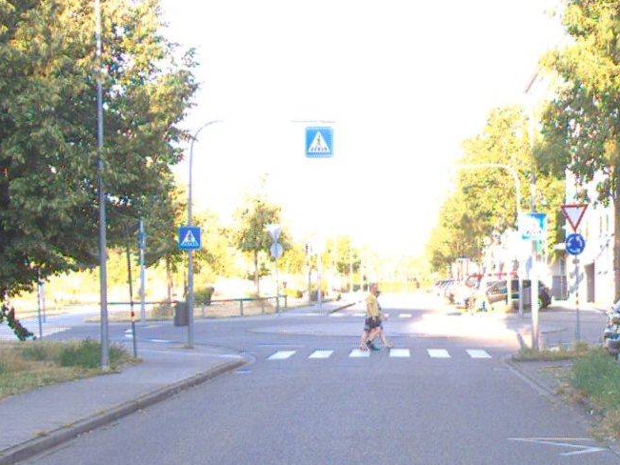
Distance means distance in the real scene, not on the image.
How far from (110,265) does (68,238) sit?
0.94 metres

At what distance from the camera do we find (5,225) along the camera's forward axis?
28.4 metres

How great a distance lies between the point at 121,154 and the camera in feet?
97.7

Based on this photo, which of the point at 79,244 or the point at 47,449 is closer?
the point at 47,449

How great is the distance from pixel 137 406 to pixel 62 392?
1760 millimetres

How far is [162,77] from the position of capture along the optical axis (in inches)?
1228

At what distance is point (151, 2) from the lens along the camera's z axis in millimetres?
29942

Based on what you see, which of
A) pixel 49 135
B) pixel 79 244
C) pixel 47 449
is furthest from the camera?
pixel 79 244

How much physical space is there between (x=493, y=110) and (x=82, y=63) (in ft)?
143

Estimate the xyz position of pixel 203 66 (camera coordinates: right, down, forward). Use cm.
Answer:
(-197, -295, 2919)

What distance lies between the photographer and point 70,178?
2784cm

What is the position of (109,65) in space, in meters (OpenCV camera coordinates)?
(-3.93, -3.14, 30.95)

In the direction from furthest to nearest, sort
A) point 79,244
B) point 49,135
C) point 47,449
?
point 79,244
point 49,135
point 47,449

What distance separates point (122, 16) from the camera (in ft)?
96.5

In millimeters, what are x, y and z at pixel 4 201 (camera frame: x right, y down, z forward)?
(-5712, -551, 29617)

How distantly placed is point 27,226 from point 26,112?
1.93m

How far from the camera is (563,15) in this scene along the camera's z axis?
21905mm

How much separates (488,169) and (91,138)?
40696mm

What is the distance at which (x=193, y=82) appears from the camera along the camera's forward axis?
29.6m

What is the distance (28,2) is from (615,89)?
11.8m

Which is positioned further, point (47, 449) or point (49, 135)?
point (49, 135)

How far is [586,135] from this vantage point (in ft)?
114
